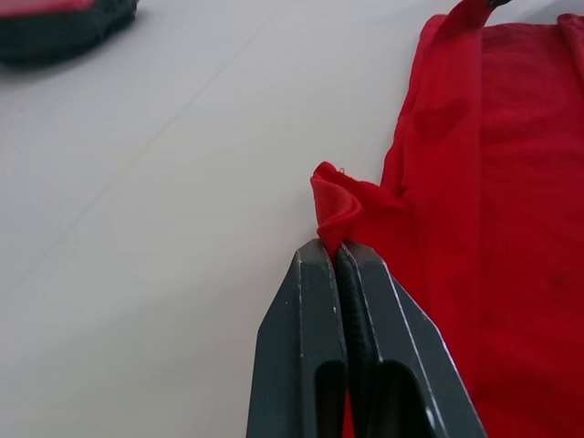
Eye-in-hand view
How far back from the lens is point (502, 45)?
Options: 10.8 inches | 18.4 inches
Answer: 10.8 inches
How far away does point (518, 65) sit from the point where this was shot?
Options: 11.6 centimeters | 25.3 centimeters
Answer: 25.3 centimeters
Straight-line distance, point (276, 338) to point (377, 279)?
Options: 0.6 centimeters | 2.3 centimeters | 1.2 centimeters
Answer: 2.3 centimeters
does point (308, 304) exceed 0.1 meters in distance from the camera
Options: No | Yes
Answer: No
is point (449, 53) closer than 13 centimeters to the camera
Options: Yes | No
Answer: No
